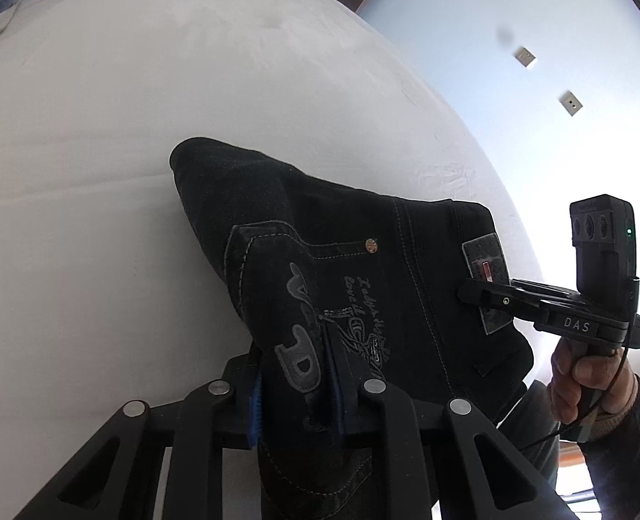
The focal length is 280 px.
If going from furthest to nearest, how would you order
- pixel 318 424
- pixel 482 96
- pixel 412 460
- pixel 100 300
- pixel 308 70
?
pixel 482 96, pixel 308 70, pixel 100 300, pixel 318 424, pixel 412 460

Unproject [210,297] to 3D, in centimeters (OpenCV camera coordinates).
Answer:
(-6.3, 2.2, 15.4)

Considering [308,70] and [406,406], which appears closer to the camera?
[406,406]

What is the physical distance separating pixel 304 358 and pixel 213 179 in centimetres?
9.9

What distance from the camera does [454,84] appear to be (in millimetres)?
1131

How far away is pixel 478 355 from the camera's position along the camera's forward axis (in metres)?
0.19

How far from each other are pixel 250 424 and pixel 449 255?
0.21 metres

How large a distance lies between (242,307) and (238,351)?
0.05 metres

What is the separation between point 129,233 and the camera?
0.15 meters

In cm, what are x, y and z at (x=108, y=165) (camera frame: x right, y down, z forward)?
(-15.0, -6.9, 15.3)

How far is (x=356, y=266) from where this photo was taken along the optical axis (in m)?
0.19

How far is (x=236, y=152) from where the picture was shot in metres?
0.16

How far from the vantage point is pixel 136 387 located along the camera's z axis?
4.47 inches

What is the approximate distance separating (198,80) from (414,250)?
0.27m

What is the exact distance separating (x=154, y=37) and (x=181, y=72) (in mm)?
114

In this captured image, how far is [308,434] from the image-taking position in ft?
0.29

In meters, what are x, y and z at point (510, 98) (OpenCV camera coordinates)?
(0.882, -0.718, 0.909)

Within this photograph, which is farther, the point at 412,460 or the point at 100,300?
the point at 100,300

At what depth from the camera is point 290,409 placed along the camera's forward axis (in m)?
0.09

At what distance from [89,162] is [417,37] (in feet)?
5.82

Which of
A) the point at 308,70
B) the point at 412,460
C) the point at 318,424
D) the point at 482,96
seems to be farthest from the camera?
the point at 482,96

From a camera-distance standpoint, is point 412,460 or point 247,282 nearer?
point 412,460

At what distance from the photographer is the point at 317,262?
17.4 centimetres
